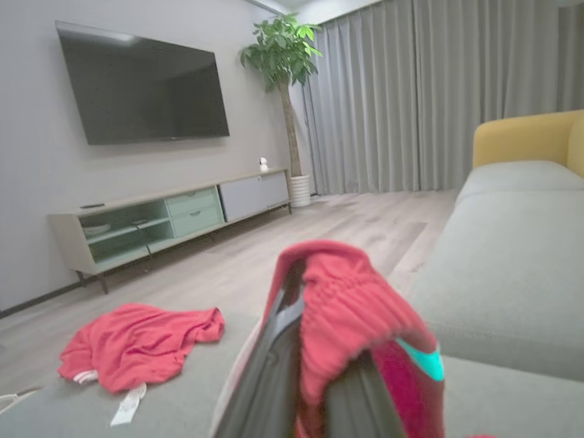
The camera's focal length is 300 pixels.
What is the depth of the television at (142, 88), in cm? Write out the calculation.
Real span ≈ 75.2 cm
Edges: (139, 37), (146, 141)
Apparent span = √((146 − 139)² + (141 − 37)²) = 104 px
Distance = focal length × real span / apparent span = 300 × 75.2 / 104 = 216.9 cm
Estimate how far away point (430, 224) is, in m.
2.210
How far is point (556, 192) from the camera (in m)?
1.136
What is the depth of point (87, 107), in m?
1.842
